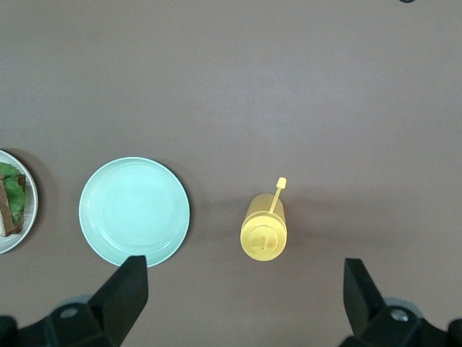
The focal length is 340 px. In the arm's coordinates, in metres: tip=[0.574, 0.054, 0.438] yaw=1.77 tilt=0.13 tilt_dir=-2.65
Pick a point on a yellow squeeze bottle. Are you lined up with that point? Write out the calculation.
Yellow squeeze bottle: at (263, 234)
Where the gripper would land: (271, 178)
Error right in the picture ~ -0.006 m
Error up in the picture ~ -0.056 m
Picture right, in the arm's axes = (cos(yaw), sin(yaw)) = (cos(1.77), sin(1.77)) = (-0.198, 0.980)
Picture up, in the arm's axes = (-sin(yaw), cos(yaw)) = (-0.980, -0.198)
Move = error right * picture right + error up * picture up = -0.006 * (-0.198, 0.980) + (-0.056) * (-0.980, -0.198) = (0.056, 0.005) m
Goal = tip + move = (0.574, 0.054) + (0.056, 0.005) = (0.630, 0.059) m
Distance to move = sqrt(0.056**2 + 0.005**2) = 0.056 m
Lined up (within 0.02 m)? 0.056 >= 0.02, so no
